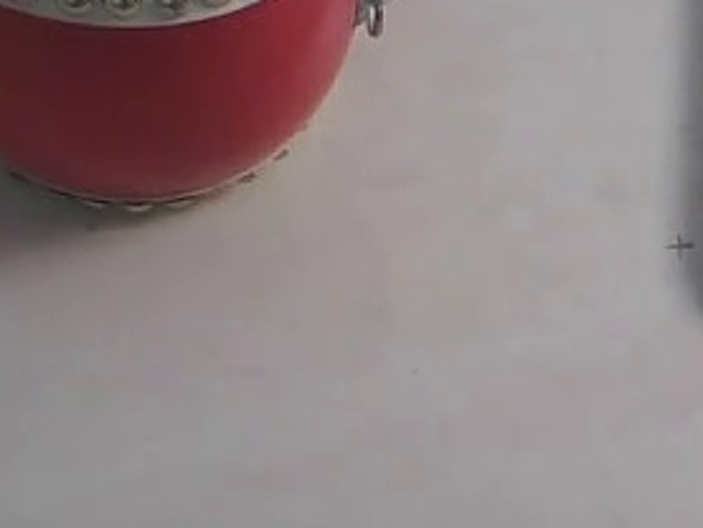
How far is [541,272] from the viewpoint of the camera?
1.347 ft

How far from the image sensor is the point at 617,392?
391 mm

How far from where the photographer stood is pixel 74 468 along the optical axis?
0.364 metres

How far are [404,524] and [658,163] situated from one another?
0.164 meters

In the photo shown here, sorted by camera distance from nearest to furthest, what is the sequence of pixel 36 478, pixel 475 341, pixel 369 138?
pixel 36 478, pixel 475 341, pixel 369 138

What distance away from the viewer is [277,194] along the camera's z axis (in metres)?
0.415

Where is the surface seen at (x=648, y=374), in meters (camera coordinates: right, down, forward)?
(0.096, 0.036, 0.395)

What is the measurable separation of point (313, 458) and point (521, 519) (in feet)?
0.212

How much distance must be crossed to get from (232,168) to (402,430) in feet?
0.307

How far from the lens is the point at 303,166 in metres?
0.422

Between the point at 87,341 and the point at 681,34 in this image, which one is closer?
the point at 87,341

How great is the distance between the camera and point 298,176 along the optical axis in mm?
420

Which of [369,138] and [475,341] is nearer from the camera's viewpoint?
[475,341]

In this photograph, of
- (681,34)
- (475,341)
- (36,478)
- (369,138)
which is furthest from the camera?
(681,34)

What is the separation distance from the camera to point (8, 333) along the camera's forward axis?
0.383m

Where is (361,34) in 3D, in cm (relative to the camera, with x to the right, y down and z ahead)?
(0.4, -8.2, 45.2)

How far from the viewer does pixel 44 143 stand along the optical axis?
1.193 feet

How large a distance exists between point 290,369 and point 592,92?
0.156 meters

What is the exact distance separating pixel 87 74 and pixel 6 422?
104 mm

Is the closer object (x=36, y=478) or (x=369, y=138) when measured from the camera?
(x=36, y=478)

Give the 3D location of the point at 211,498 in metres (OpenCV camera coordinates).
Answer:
(-0.040, 0.067, 0.363)

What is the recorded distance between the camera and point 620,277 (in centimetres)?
41.2

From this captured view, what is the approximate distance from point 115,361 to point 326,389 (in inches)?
2.45
